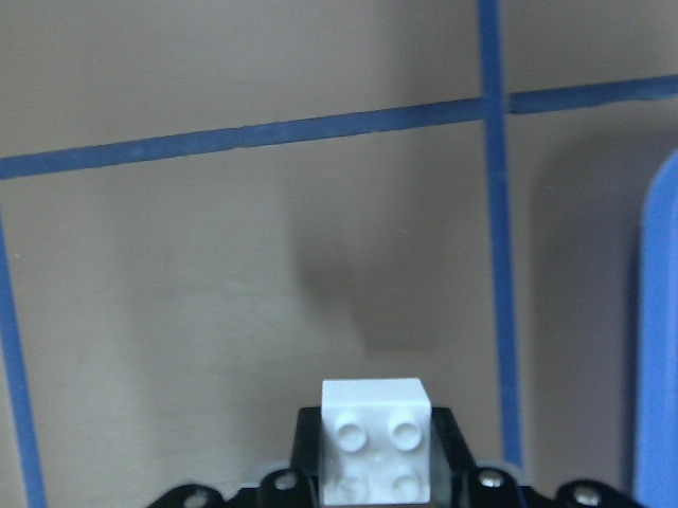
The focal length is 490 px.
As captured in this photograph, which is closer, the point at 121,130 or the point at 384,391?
the point at 384,391

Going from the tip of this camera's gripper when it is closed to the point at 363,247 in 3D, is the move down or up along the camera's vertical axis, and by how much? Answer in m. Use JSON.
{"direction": "up", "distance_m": 0.062}

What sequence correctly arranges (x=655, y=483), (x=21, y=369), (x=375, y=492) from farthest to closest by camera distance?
1. (x=21, y=369)
2. (x=655, y=483)
3. (x=375, y=492)

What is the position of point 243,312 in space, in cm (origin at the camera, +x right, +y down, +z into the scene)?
(-4.9, 2.8, 24.3)

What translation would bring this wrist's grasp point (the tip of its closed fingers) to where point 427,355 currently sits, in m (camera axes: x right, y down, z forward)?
(0.030, -0.008, 0.085)

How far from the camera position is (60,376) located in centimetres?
24.5

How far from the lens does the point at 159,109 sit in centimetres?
23.3

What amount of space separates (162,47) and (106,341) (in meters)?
0.14

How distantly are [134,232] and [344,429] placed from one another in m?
0.15

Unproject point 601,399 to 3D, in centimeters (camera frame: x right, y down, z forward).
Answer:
(13.0, 7.2, 24.6)

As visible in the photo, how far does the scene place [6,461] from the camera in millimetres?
249

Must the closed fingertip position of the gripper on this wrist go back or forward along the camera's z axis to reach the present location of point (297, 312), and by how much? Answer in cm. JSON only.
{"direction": "forward", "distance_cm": 8.3}

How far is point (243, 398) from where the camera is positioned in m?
0.25

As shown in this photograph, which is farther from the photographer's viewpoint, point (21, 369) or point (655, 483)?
point (21, 369)

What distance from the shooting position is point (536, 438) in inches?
9.77

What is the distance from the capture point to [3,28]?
23.0 centimetres

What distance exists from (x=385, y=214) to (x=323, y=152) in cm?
4.2

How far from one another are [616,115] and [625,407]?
14.4cm

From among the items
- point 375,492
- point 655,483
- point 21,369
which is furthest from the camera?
point 21,369

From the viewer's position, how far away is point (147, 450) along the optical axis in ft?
0.82

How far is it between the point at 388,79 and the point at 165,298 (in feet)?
0.50

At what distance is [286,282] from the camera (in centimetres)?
24.1

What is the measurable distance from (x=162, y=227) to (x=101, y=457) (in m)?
0.12

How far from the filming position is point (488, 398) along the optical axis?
247 millimetres

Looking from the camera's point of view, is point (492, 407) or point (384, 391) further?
point (492, 407)

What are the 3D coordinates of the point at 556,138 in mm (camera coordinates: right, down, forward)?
(103, -56, 235)

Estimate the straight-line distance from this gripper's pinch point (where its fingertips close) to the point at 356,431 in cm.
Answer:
2.2
